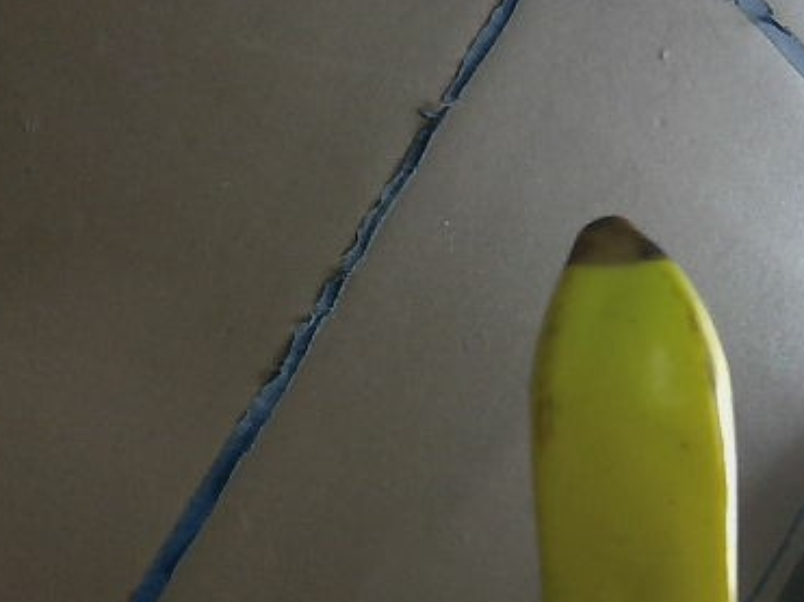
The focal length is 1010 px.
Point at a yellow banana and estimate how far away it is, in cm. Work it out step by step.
Position in the image: (631, 377)
Opposite edges: (533, 453), (733, 450)
Apparent size = sqrt((733 - 533)^2 + (453 - 450)^2) = 200 px
True size: about 4.5 cm
Depth = focal length * true size / apparent size = 1010 * 4.5 / 200 = 22.7 cm
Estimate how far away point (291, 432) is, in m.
0.348
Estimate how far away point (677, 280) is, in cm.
24.4
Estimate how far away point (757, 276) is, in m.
0.488
